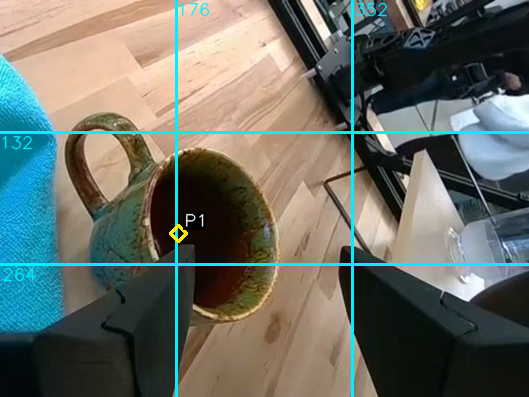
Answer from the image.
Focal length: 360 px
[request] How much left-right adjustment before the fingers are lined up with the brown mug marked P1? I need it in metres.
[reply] 0.058 left
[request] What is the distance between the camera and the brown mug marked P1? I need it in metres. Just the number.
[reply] 0.272
